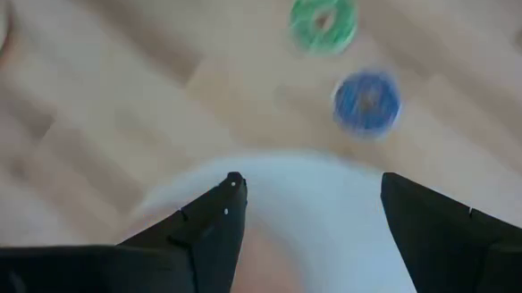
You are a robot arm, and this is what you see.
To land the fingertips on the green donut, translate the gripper 1.4cm right, 6.4cm up and 12.1cm forward.
